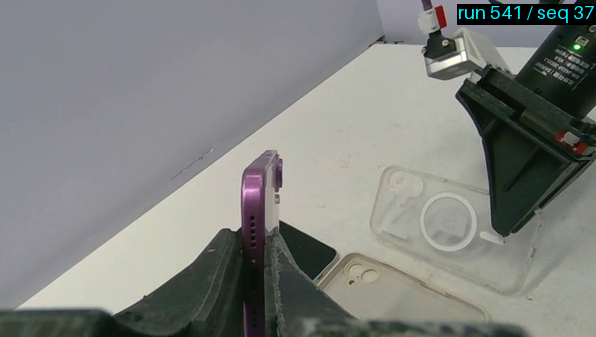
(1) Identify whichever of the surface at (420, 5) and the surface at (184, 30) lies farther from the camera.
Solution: The surface at (420, 5).
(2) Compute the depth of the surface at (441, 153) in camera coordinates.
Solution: 21.0 inches.
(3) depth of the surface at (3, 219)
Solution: 22.5 inches.
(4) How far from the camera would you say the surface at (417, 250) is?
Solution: 16.5 inches.
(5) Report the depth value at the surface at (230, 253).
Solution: 4.5 inches.
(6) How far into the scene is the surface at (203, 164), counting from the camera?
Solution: 29.2 inches.
